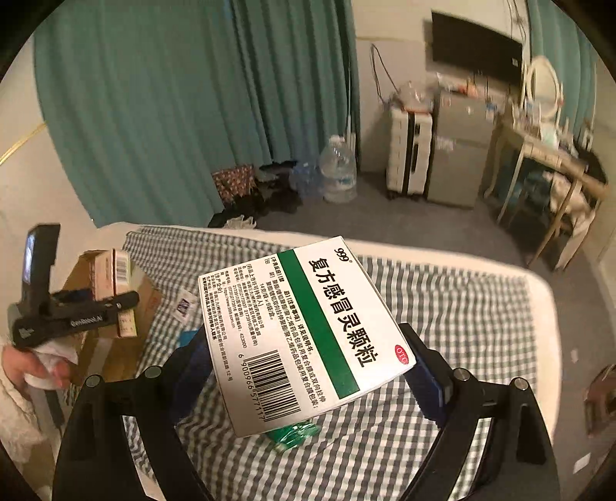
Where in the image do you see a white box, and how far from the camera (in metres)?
[304,328], 0.095 metres

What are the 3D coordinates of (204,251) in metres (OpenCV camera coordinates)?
(-0.241, -0.017, 0.517)

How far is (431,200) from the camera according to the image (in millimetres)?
1518

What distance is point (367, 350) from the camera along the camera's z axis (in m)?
0.088

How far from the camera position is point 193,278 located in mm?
482

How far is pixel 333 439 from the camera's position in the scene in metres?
0.266

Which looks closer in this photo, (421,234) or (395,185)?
(421,234)

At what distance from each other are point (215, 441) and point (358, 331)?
1.146ft

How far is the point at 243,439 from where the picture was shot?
26.9 cm

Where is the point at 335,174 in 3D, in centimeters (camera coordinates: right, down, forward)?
(17.8, -53.9, 145.2)

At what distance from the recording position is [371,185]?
1.734 metres

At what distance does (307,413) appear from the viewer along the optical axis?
74mm

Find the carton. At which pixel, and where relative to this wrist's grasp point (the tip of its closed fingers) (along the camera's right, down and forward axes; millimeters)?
[116,347], offset (-358, 129, 180)

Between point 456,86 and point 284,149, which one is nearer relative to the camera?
point 456,86

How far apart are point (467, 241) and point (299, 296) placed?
5.135ft

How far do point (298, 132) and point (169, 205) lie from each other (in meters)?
1.288

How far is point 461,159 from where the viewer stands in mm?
1201

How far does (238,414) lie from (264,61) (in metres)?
2.164

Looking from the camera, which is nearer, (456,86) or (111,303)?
(111,303)
